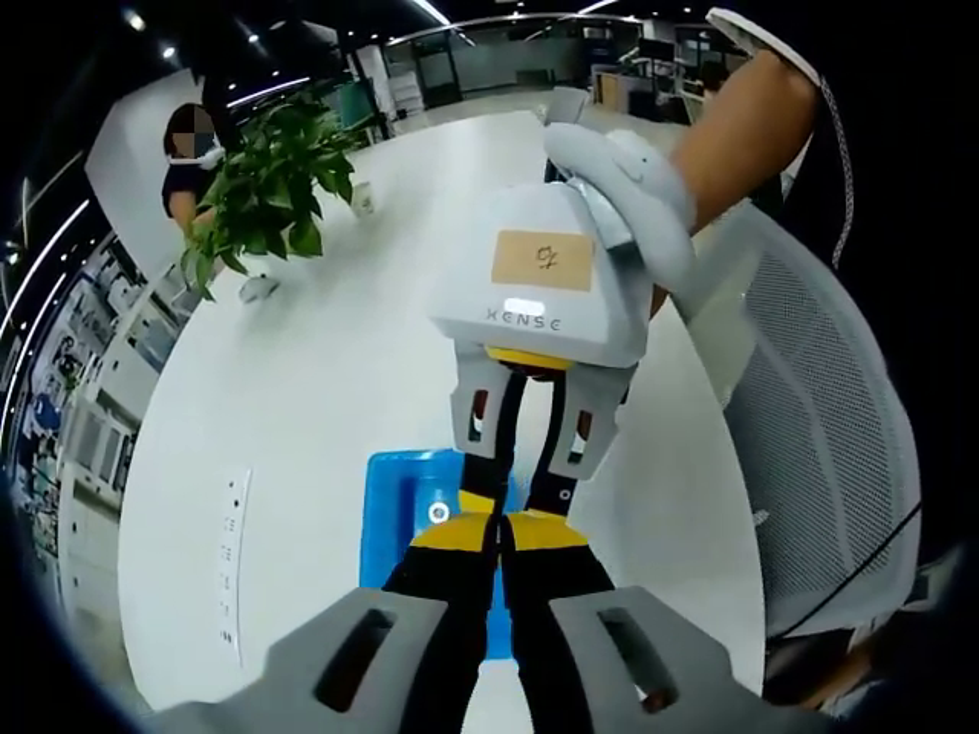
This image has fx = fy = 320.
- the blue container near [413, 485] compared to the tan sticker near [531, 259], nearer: the tan sticker
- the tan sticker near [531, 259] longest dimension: 2.4 cm
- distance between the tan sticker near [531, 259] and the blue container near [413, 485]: 26.6 cm
